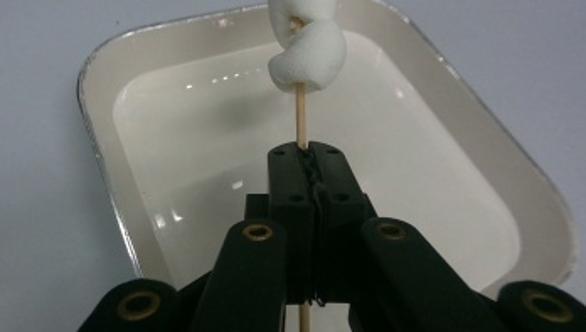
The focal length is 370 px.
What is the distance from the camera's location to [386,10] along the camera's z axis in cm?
18.2

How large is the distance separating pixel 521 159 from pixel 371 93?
0.067m

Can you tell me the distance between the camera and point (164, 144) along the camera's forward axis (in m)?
0.138

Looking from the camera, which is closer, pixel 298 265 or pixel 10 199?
pixel 298 265

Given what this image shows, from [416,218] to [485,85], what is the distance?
9.7 centimetres

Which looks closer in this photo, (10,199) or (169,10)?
(10,199)

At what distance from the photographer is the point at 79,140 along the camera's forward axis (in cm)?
13.2

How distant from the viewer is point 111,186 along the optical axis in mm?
108

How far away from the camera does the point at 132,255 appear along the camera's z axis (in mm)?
99

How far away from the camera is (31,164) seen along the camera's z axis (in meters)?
0.124

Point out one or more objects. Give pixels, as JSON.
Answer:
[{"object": "thin wooden skewer", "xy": [300, 118]}]

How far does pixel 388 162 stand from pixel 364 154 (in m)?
0.011

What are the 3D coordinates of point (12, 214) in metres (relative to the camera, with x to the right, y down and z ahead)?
(-0.093, 0.016, 0.115)

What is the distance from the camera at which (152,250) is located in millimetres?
112

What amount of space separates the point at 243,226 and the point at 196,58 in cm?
10.9

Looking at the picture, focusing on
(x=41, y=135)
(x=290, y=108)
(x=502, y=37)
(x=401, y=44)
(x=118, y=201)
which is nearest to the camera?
(x=118, y=201)

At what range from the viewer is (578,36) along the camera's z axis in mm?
240

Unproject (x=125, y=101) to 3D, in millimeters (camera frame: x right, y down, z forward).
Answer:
(-67, -26, 142)
